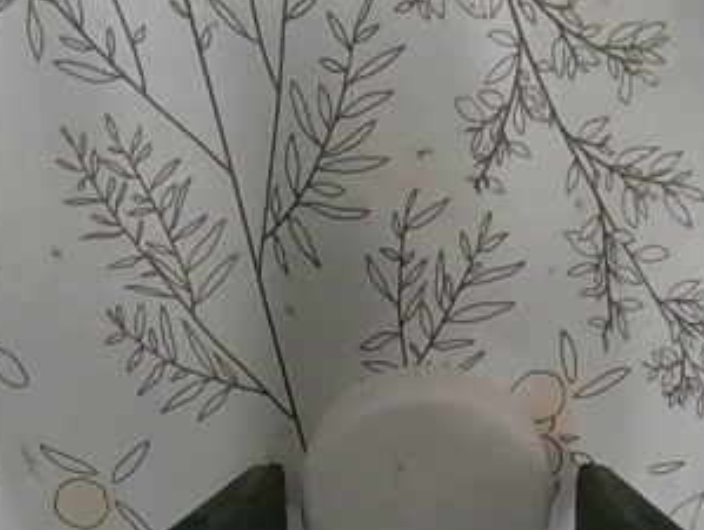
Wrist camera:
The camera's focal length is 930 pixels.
Quick sanity check: the spot at pixel (646, 387) more than 0.11 m out from the camera?
Yes
What's the distance from my viewpoint to the spot at pixel (651, 27)? Reply in plain English.
Roughly 0.135 m from the viewpoint.
Find out if the spot at pixel (603, 246) is farther than 0.27 m from the camera
No
Report the depth value at the spot at pixel (538, 319). Reply in plain English.
Estimated at 0.144 m.
Is the separation between the spot at pixel (191, 375) and the camera under 0.096 m?
No
Is the spot at pixel (535, 121) less than 0.3 m from the camera?
Yes
what is distance of the spot at pixel (316, 427) to the camera
Reply in plain English.
Its depth is about 0.148 m.
Please determine how far apart the spot at pixel (646, 387) and the spot at pixel (651, 27) are. Reply in plain English.
Roughly 0.055 m in a straight line.
